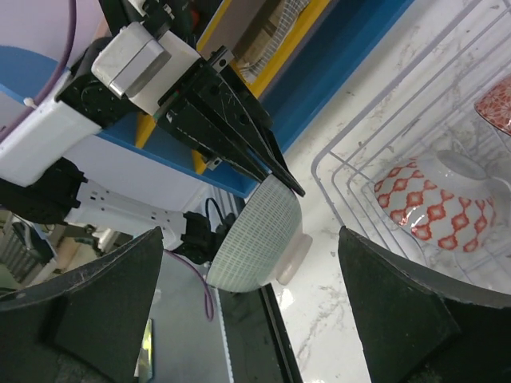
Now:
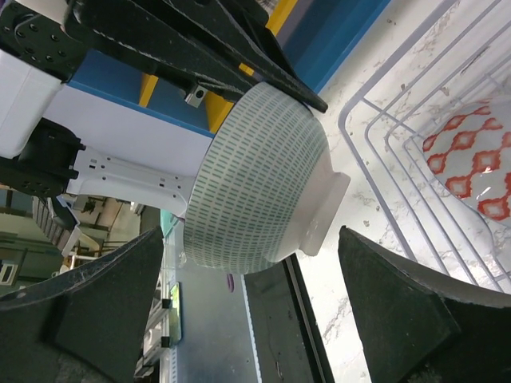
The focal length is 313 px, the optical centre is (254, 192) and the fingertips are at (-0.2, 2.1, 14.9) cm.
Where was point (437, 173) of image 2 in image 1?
[384, 207]
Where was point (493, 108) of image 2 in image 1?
[418, 163]
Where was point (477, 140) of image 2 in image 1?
[408, 184]
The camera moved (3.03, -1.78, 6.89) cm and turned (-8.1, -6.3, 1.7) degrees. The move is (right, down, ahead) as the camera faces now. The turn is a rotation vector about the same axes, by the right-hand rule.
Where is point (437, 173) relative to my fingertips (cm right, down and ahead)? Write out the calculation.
Same point in image 1: (384, 207)
Lens distortion: small
Without the rotation = (384, 207) rotated by (8.1, 6.3, -1.7) degrees = (427, 158)
Disparity in y = 158 - 173 = -15 px
Pixels from centre = 158 - 192 = -34 px
Depth = (focal length * move down - pixels from centre * move ahead) / disparity = (313 * (-1.78) - (-34) * 6.89) / (-15) = (-557.14 - (-234.26)) / (-15) = -322.88 / (-15) = 21.5 cm
Right of the camera = (x - centre x) * depth / focal length = (437 - 254) * 21.5 / 313 = 12.6 cm
Down from the camera = (y - centre y) * depth / focal length = (173 - 192) * 21.5 / 313 = -1.3 cm
From the fingertips = (right, down, depth) - fingertips = (12.6, -1.3, 21.5) - (-0.2, 2.1, 14.9) = (12.8, -3.4, 6.6) cm
Between the fingers? no
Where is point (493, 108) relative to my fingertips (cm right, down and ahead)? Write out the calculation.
Same point in image 1: (418, 163)
Lens distortion: small
Without the rotation = (418, 163) rotated by (8.1, 6.3, -1.7) degrees = (468, 108)
Disparity in x = 468 - 493 = -25 px
Pixels from centre = 468 - 254 = 214 px
Depth = (focal length * move right - pixels from centre * move ahead) / disparity = (313 * 3.03 - 214 * 6.89) / (-25) = (948.39 - 1474.46) / (-25) = -526.07 / (-25) = 21.0 cm
Right of the camera ~ 16.3 cm
Down from the camera ~ -5.6 cm
From the fingertips = (right, down, depth) - fingertips = (16.3, -5.6, 21.0) - (-0.2, 2.1, 14.9) = (16.5, -7.7, 6.1) cm
Between the fingers? no
